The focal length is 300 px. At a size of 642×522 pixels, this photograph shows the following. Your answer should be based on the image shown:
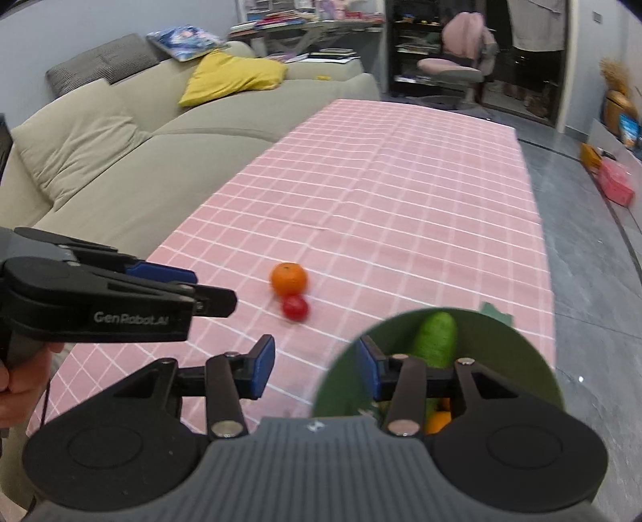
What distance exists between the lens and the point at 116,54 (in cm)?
80.2

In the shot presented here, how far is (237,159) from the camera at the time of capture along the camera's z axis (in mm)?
671

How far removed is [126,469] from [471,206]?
1.716 feet

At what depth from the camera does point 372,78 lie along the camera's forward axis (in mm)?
1363

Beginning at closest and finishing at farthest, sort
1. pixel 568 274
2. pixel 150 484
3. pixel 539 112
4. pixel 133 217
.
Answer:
pixel 150 484 < pixel 133 217 < pixel 568 274 < pixel 539 112

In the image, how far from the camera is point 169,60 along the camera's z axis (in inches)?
39.75

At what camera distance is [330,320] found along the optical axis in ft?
1.069

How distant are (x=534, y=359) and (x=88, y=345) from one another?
0.509 meters

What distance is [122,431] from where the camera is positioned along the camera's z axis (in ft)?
0.151

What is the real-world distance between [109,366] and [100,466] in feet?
1.154

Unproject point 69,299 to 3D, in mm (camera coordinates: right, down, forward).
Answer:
(-84, 10, 75)

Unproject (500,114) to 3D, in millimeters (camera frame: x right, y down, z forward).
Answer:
(1637, -1399, 2060)

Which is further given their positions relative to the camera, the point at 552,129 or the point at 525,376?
the point at 552,129

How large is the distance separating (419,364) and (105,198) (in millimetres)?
762

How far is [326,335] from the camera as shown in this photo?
0.313 metres

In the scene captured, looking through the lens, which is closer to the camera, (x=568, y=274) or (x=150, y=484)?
(x=150, y=484)

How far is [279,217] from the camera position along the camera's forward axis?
0.463m

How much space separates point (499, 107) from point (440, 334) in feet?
10.087

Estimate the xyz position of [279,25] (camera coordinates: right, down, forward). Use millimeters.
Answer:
(-224, -1409, 1289)

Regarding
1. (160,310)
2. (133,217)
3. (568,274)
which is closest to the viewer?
(160,310)

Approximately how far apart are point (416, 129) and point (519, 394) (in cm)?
77.2

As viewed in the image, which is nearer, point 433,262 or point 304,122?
point 433,262

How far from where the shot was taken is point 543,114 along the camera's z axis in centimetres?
210.6
